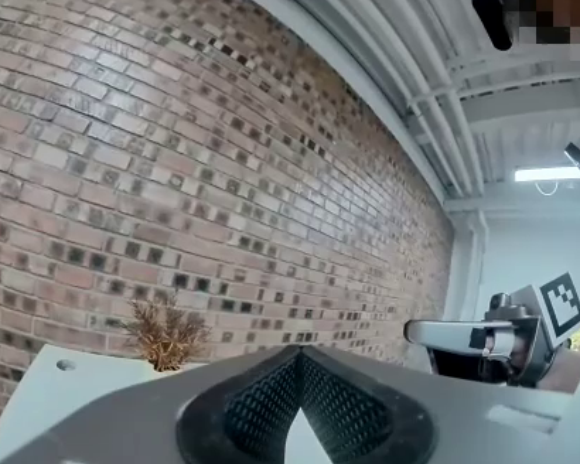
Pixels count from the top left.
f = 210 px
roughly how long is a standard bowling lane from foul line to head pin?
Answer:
about 60 feet (18 m)
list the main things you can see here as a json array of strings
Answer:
["wall", "table", "gripper fingers", "spiky golden-brown object", "device with a square tag", "ceiling pipes", "ceiling light"]
How much distance separates the camera from the point at (167, 334)? (in centimetres) Just the number.
Answer:
42.9
Which is nearer to us in this shot, the surface at (239, 91) or the surface at (160, 238)?
Answer:
surface at (160, 238)
Depth to the surface at (246, 337), please. (in centimetres) Just the number.
Answer:
77.6
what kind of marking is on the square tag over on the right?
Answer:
it has a blocky black and white pattern, like a fiducial marker.
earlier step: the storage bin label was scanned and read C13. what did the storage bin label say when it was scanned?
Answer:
the storage bin label read C13.
What's nearer the camera in this picture, the surface at (150, 275) or the surface at (195, 249)?
Answer:
surface at (150, 275)
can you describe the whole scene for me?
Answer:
it's a wide-angle indoor view over a pale table, with dark gripper fingers at the bottom and a spiky golden-brown thing near the wall. a big brick wall fills much of the view, and there's a device with a square tag on the right. overhead there's a white ceiling with pipes and a bright light.
